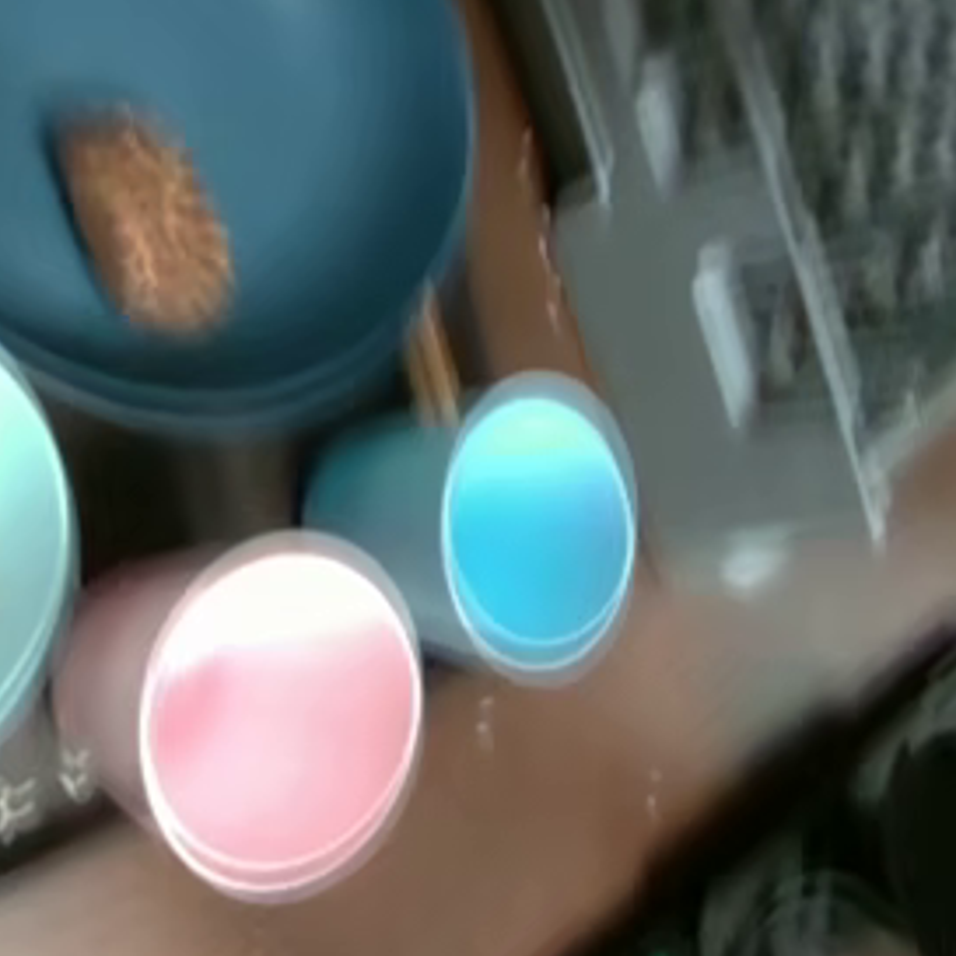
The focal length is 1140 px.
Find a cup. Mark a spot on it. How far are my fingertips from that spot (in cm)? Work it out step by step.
Where the fingertips would meet: pixel (350, 789), depth ≈ 9.5 cm
Cup: pixel (239, 670), depth ≈ 29.3 cm
Ahead = object depth − fingertip depth = 29.3 − 9.5 = 19.8 cm
Right of the fingertips ≈ -3.1 cm
Down from the fingertips ≈ 3.9 cm
Distance = √(ahead² + right² + down²) = √(19.8² + (-3.1)² + 3.9²) = 20.4 cm
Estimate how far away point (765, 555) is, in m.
0.450
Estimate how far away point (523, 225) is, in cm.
45.4
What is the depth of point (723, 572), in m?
0.465
